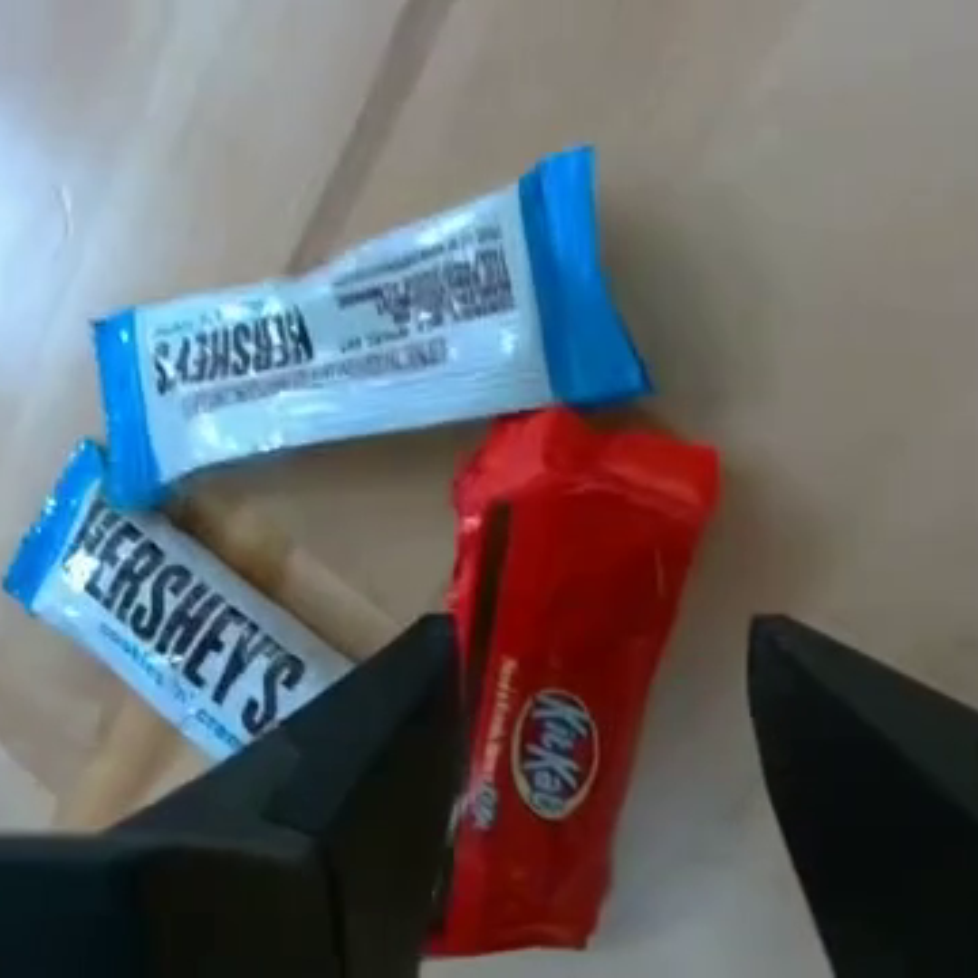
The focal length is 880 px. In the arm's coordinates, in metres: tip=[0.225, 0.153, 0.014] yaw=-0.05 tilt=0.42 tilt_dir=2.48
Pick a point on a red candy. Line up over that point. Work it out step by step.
Red candy: pixel (571, 612)
Going straight down, the gripper lands at: (620, 638)
Gap right in the picture ≈ -0.006 m
Gap up in the picture ≈ 0.004 m
Picture right, in the arm's axes = (cos(yaw), sin(yaw)) = (cos(-0.05), sin(-0.05)) = (0.999, -0.050)
Picture up, in the arm's axes = (-sin(yaw), cos(yaw)) = (0.050, 0.999)
Move = gap right × picture right + gap up × picture up = -0.006 × (0.999, -0.050) + 0.004 × (0.050, 0.999) = (-0.006, 0.004) m
New position = tip + move = (0.225, 0.153) + (-0.006, 0.004) = (0.219, 0.157) m
Length of the move = √((-0.006)² + 0.004²) = 0.007 m
Lined up to begin with (within 0.02 m)? 0.007 < 0.02, so yes
